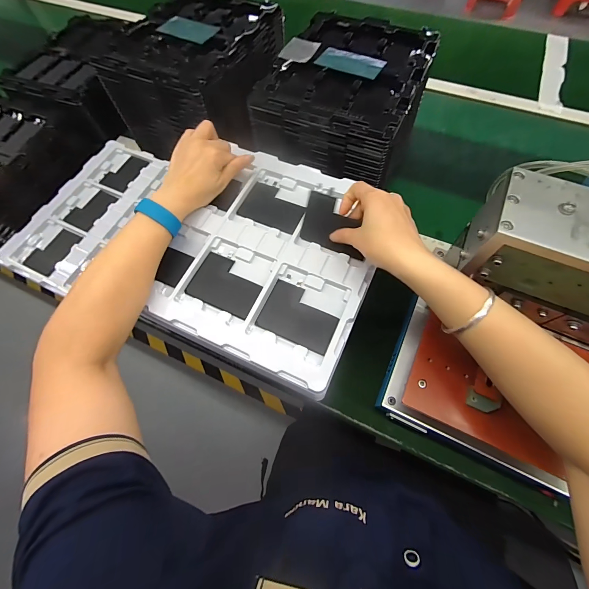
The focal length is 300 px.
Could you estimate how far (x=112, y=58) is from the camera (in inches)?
18.03

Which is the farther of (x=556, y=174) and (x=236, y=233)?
(x=236, y=233)

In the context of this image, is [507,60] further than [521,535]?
Yes

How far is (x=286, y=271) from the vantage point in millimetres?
373

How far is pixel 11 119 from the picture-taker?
58.9 cm

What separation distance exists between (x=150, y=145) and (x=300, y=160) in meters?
0.342

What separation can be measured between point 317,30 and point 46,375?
1.998 ft

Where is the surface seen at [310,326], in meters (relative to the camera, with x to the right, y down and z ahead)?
(0.020, 0.037, 0.350)

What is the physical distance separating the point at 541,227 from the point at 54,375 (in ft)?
1.450

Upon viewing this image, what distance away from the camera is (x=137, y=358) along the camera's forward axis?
3.504ft

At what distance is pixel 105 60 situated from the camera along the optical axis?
18.04 inches

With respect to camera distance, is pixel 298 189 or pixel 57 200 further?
pixel 57 200

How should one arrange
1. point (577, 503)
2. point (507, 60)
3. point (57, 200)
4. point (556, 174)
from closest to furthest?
point (577, 503) → point (556, 174) → point (57, 200) → point (507, 60)

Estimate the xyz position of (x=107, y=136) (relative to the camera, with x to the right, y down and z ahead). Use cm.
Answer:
(-40.9, -35.0, 65.0)

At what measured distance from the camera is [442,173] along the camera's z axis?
0.586m

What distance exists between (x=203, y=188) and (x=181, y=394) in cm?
80.3

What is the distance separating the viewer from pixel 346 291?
35.7cm

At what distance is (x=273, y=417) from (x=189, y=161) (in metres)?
0.891

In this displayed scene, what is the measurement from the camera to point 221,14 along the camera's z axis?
506 mm

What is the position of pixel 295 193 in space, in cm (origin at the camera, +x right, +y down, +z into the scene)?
(0.2, -14.7, 42.2)

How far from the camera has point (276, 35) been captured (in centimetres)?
52.7

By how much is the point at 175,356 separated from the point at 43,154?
2.719 ft

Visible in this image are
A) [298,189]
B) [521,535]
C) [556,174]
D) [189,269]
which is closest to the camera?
[556,174]
